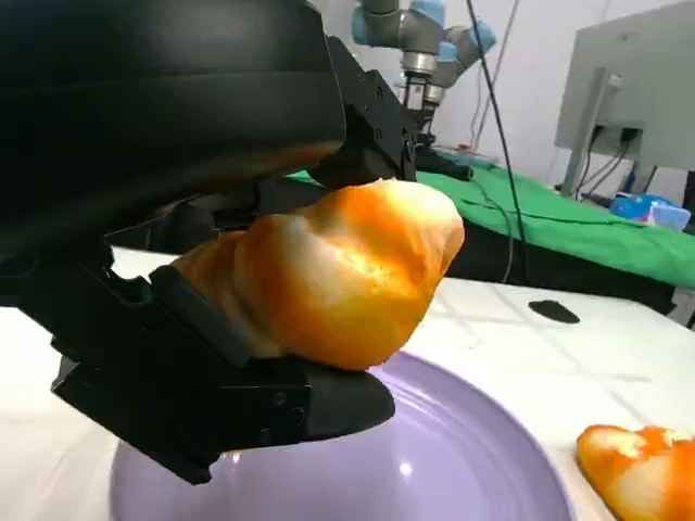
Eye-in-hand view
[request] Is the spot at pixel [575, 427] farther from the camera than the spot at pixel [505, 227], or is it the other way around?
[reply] spot at pixel [505, 227]
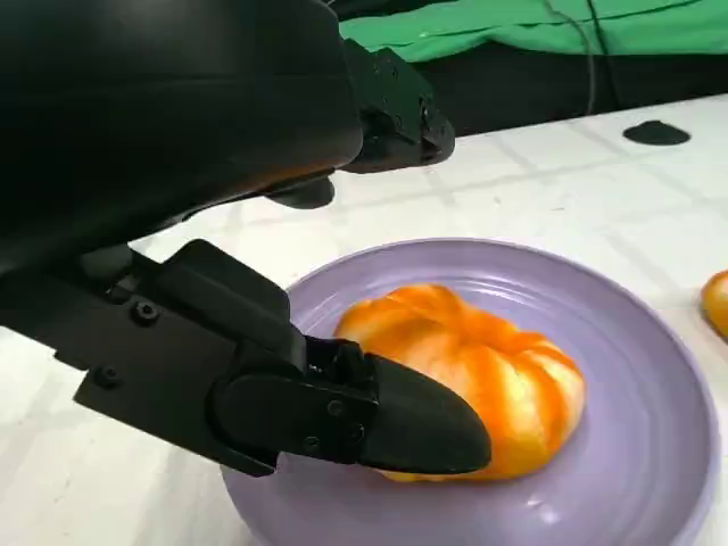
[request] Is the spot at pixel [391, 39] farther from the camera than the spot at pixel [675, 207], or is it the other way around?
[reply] spot at pixel [391, 39]
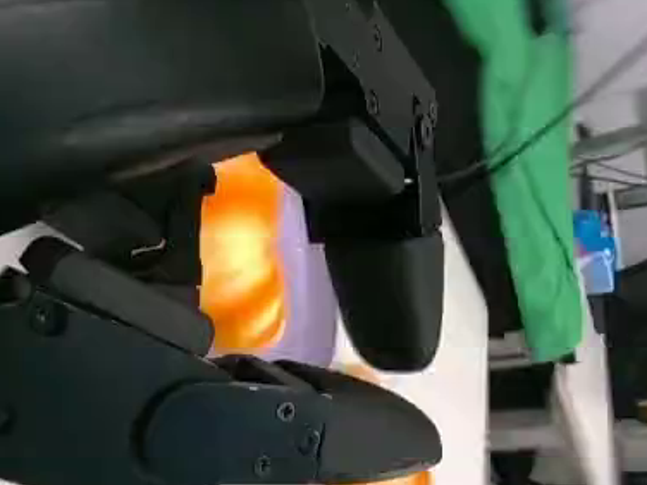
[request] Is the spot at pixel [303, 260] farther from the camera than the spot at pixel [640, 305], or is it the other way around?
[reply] spot at pixel [640, 305]
